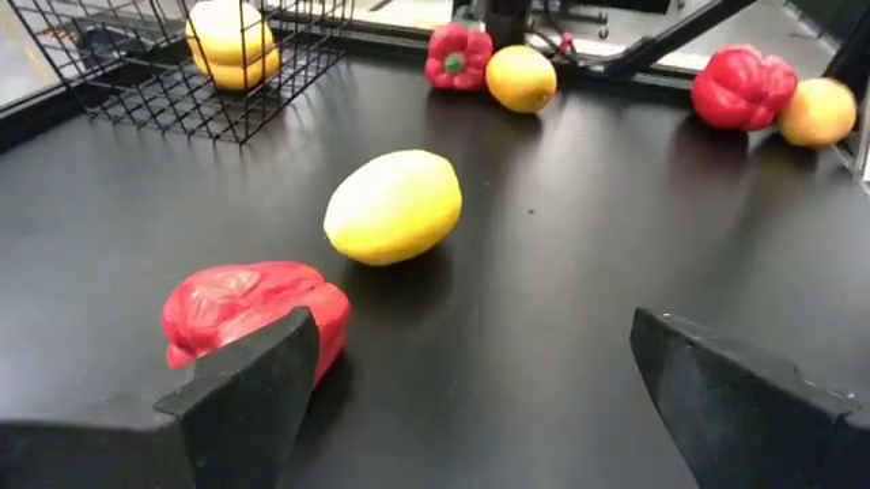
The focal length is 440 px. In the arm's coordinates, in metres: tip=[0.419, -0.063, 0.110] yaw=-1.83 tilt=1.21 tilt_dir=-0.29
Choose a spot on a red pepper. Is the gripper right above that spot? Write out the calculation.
Red pepper: at (252, 313)
Where the gripper would land: below the image
Offset right in the image ≈ -0.081 m
Offset up in the image ≈ 0.048 m
Image right, in the arm's axes = (cos(yaw), sin(yaw)) = (cos(-1.83), sin(-1.83)) = (-0.256, -0.967)
Image up, in the arm's axes = (-sin(yaw), cos(yaw)) = (0.967, -0.256)
Move = offset right · image right + offset up · image up = -0.081 · (-0.256, -0.967) + 0.048 · (0.967, -0.256) = (0.067, 0.066) m
Target = tip + move = (0.419, -0.063) + (0.067, 0.066) = (0.486, 0.003) m
Distance to move = √(0.067² + 0.066²) = 0.094 m
Lined up (within 0.02 m)? 0.094 ≥ 0.02, so no
